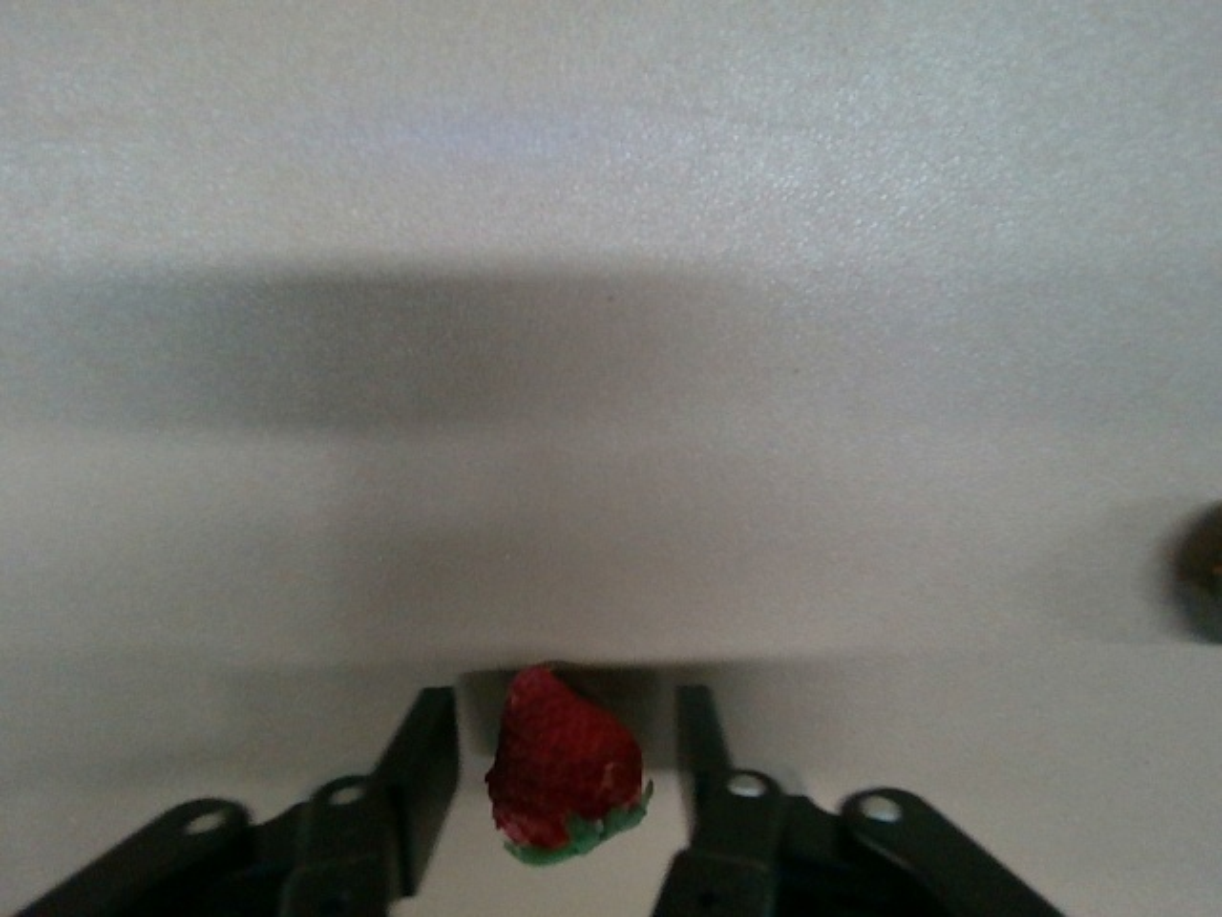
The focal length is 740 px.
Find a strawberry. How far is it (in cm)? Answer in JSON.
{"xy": [562, 782], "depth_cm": 13.4}
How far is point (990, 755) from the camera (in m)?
0.160
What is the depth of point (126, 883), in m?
0.096
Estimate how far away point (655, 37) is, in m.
0.124
